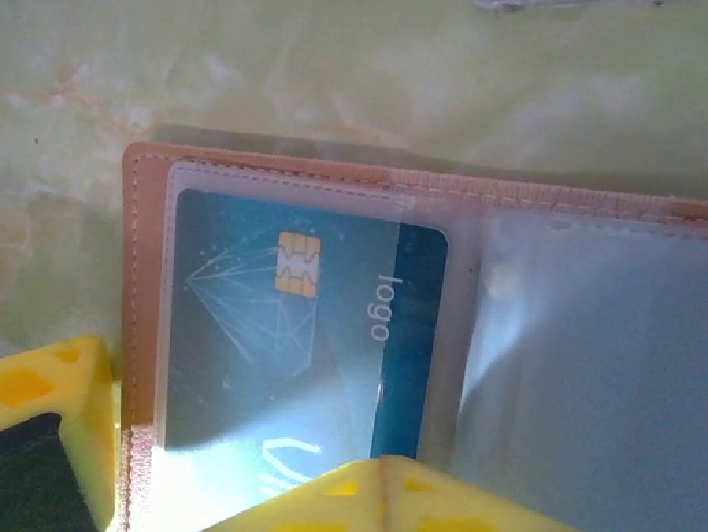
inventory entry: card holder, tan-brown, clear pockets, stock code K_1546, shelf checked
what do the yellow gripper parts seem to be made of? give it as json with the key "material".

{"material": "plastic"}

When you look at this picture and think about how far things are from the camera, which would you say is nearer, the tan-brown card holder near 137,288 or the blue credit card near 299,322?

The blue credit card.

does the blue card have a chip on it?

yes, there's a chip on the card.

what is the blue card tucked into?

the blue card is in a see-through pocket of the tan-brown holder.

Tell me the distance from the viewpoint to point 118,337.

12.9 cm.

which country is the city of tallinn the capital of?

estonia

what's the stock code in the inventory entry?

K_1546

